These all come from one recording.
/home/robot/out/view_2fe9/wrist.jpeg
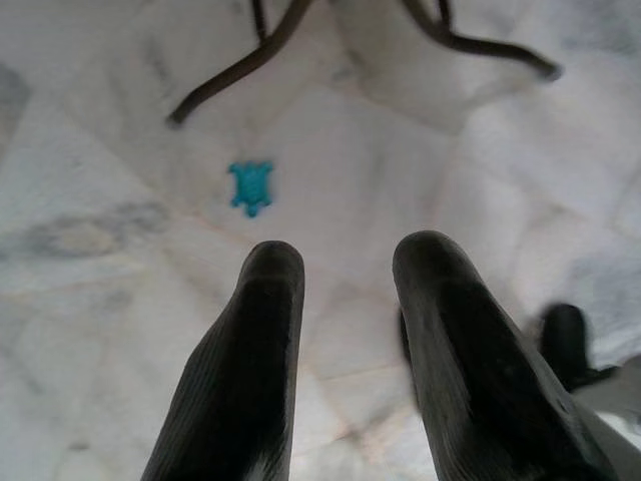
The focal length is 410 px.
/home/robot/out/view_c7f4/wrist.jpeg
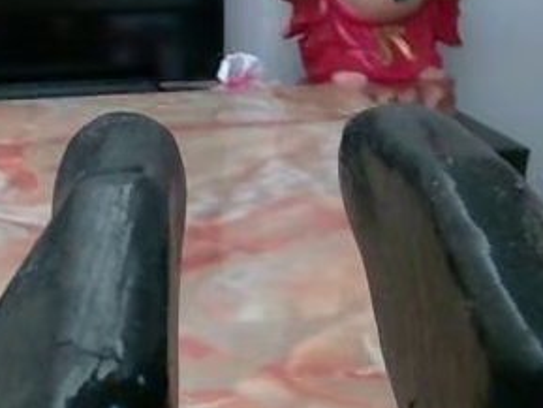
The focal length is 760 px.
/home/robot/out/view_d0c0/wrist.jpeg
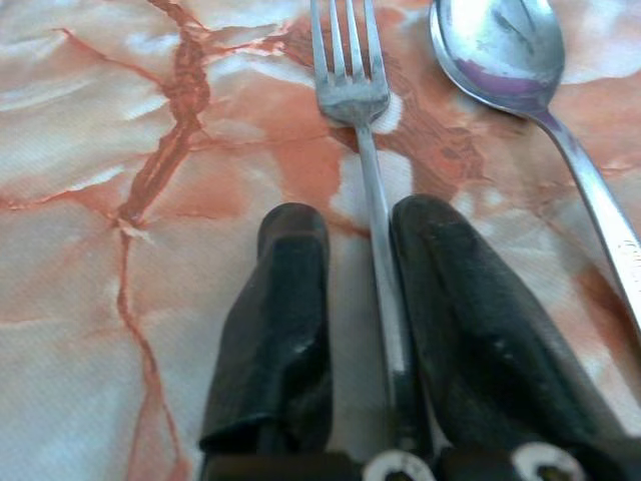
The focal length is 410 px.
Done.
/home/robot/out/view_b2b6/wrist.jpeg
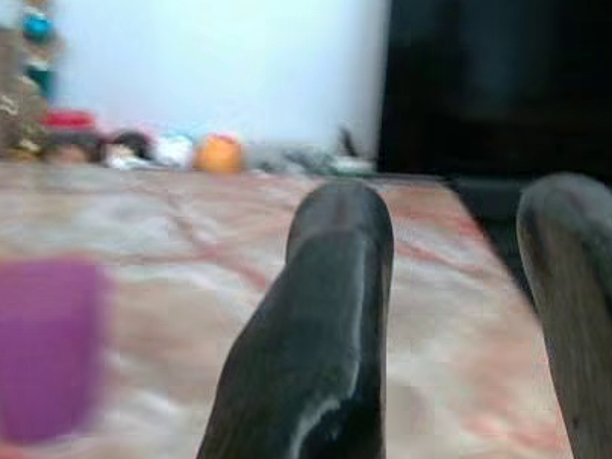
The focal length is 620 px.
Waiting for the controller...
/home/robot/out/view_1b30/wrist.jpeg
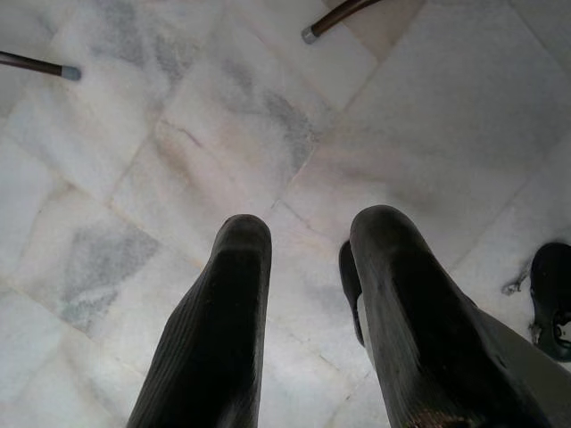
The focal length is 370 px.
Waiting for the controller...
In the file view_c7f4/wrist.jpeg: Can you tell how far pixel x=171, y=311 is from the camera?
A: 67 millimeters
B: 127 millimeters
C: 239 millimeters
A
